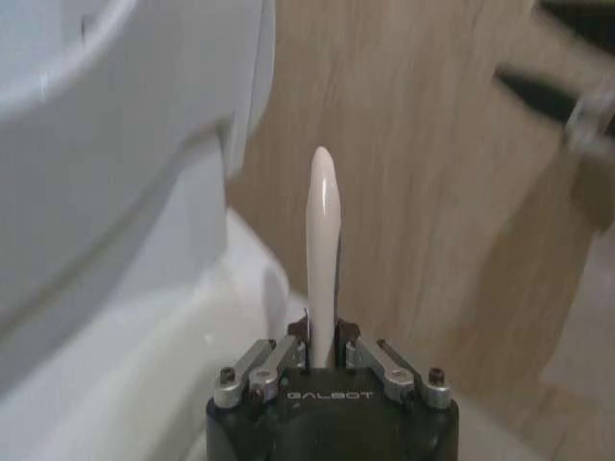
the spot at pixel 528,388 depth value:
54.9 cm
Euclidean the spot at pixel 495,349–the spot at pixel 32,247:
62.6 cm
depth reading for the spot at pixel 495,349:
54.9 cm
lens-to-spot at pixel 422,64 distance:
46.5 cm
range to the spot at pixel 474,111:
46.1 cm
